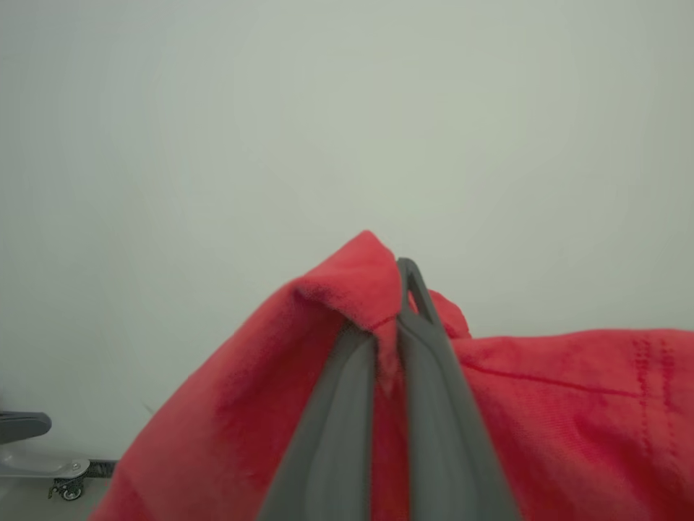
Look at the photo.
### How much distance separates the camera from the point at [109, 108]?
55.1 centimeters

